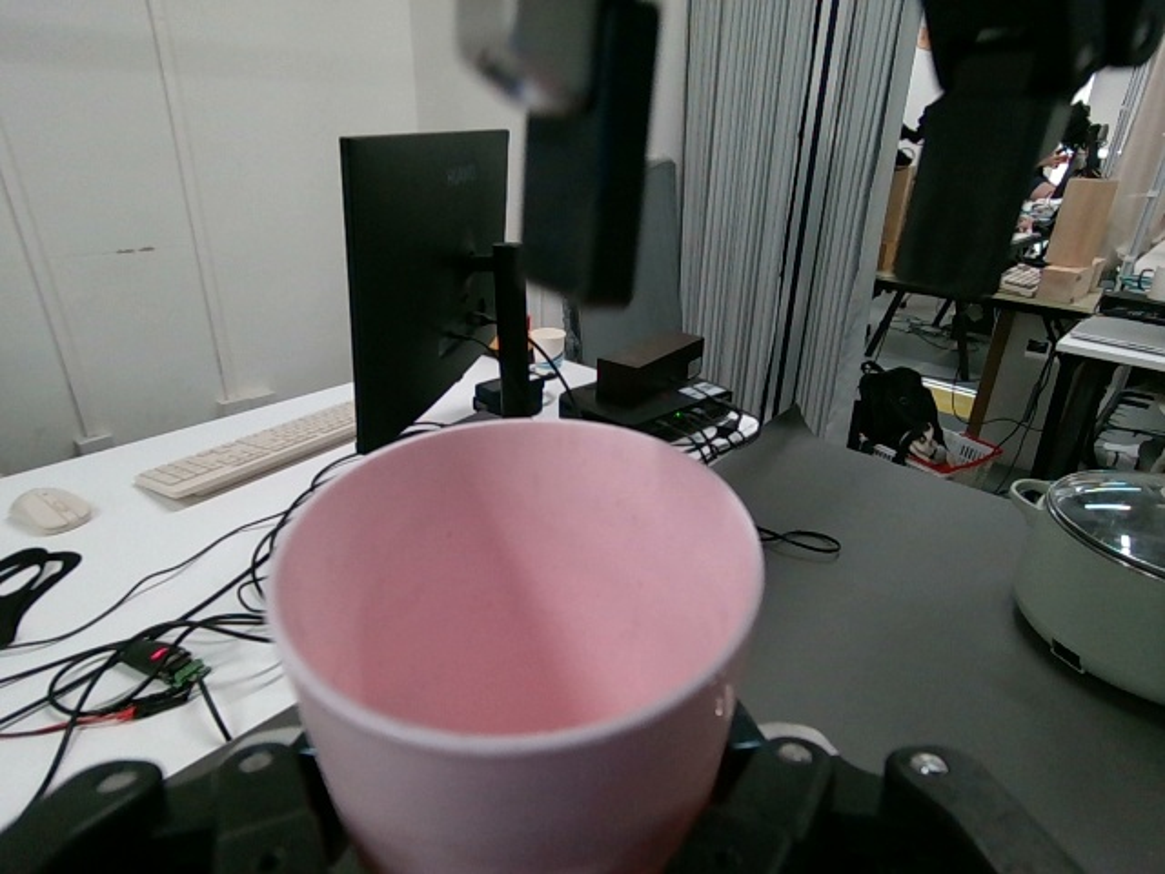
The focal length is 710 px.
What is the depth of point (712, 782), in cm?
11.1
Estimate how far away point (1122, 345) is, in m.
1.803
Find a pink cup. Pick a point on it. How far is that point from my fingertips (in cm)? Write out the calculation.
Where the fingertips would meet: at (543, 711), depth: about 16.4 cm
Pink cup: at (516, 605), depth: about 15.5 cm
Ahead = object depth - fingertip depth = 15.5 - 16.4 = -0.9 cm
Right of the fingertips: about -0.5 cm
Down from the fingertips: about -2.7 cm
Distance = sqrt(ahead^2 + right^2 + down^2) = sqrt((-0.9)^2 + (-0.5)^2 + (-2.7)^2) = 2.9 cm
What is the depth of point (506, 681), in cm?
16.0
